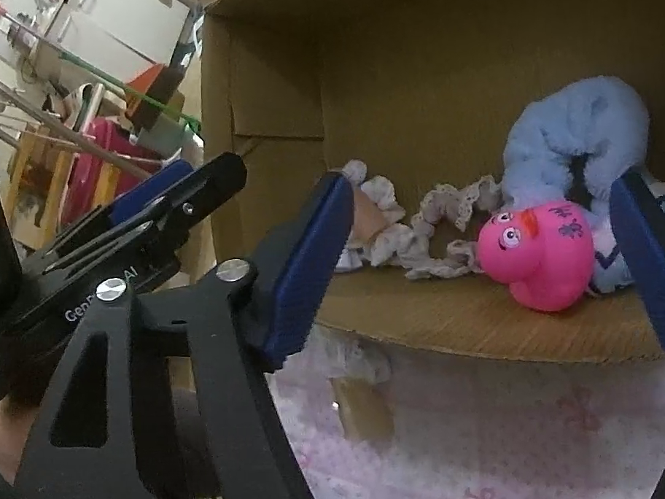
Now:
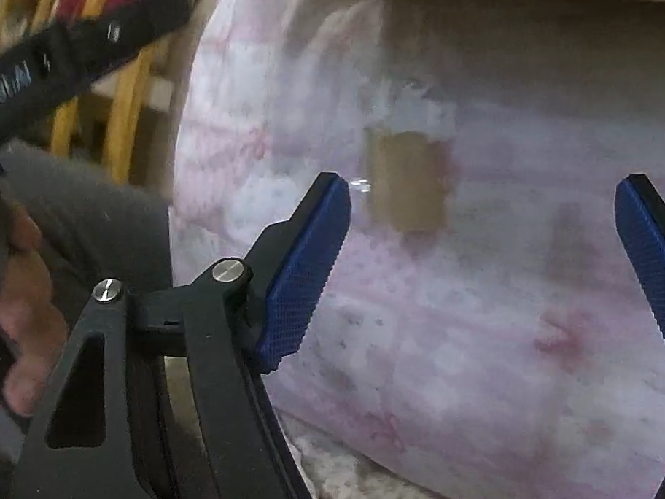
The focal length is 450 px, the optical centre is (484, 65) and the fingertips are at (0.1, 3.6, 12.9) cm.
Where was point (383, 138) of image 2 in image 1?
[342, 385]
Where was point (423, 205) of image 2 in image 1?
[377, 423]
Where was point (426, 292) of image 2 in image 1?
[387, 476]
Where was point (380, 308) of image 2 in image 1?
[359, 486]
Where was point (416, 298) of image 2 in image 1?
[382, 480]
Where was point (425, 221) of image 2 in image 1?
[380, 433]
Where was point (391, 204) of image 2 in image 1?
[356, 422]
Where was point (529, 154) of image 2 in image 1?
[439, 394]
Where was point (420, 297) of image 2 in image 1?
[384, 479]
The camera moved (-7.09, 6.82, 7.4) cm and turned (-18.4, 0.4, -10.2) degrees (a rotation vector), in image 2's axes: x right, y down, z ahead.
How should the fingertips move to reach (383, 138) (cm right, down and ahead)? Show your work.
Same point in image 1: (342, 385)
Lens distortion: too large to triangulate
Depth by eye: about 18.8 cm
Right of the camera: about -4.3 cm
Down from the camera: about 3.2 cm
Offset = (right, down, depth) - fingertips = (-4.3, 3.2, 18.8) - (0.1, 3.6, 12.9) = (-4.4, -0.4, 5.9) cm
Between the fingers? no
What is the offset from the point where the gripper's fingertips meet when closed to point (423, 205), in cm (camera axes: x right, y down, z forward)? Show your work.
Same point in image 1: (377, 423)
Lens distortion: too large to triangulate
Depth by eye: about 17.7 cm
Right of the camera: about -2.5 cm
Down from the camera: about 5.7 cm
Offset = (right, down, depth) - fingertips = (-2.5, 5.7, 17.7) - (0.1, 3.6, 12.9) = (-2.6, 2.1, 4.8) cm
Between the fingers? no
